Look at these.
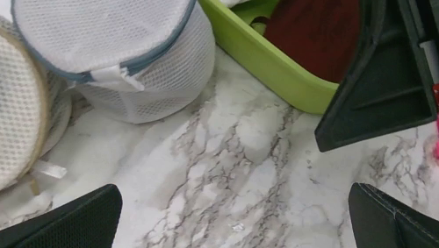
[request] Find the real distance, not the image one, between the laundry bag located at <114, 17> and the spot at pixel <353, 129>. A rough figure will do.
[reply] 217 millimetres
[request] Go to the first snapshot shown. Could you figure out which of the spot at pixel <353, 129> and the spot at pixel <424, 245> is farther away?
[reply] The spot at pixel <353, 129>
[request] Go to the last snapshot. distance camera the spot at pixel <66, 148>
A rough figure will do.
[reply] 387 millimetres
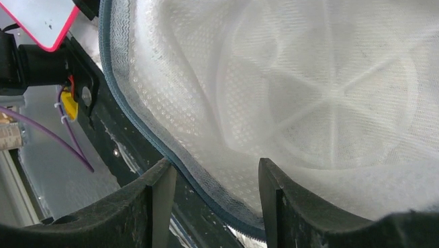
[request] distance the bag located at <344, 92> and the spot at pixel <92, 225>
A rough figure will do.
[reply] 155 millimetres
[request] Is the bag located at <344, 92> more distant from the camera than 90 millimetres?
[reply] Yep
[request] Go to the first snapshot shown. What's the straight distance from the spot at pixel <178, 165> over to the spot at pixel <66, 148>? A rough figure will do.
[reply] 111 millimetres
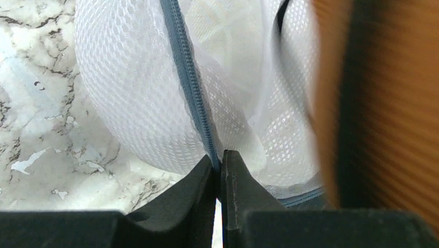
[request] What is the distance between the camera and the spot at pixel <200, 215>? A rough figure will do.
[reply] 75 millimetres
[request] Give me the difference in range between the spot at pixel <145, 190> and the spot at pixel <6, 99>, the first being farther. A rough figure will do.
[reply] 48 millimetres
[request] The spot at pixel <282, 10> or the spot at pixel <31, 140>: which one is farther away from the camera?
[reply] The spot at pixel <282, 10>
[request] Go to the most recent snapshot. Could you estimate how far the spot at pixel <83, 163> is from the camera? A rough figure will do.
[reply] 196 millimetres
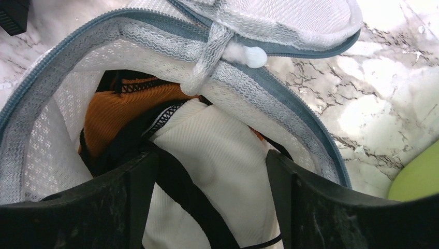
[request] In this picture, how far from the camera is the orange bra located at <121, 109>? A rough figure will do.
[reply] 131 millimetres
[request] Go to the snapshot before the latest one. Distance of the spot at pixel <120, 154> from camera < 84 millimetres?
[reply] Nope
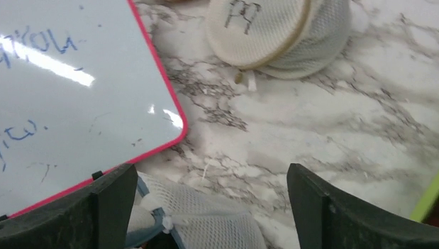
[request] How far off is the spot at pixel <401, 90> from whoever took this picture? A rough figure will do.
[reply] 369 millimetres
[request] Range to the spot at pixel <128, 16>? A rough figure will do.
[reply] 398 millimetres
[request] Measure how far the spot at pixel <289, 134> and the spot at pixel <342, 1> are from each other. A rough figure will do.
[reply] 168 millimetres
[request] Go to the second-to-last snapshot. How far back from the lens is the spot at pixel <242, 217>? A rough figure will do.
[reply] 154 millimetres
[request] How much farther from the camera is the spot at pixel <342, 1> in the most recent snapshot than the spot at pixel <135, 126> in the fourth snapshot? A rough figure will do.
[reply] 215 millimetres
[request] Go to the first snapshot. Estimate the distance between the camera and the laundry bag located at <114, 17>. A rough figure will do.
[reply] 335 millimetres
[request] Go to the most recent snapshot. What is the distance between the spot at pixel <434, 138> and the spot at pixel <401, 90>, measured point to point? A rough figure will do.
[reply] 68 millimetres
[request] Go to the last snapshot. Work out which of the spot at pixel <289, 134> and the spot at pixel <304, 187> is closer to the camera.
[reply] The spot at pixel <304, 187>
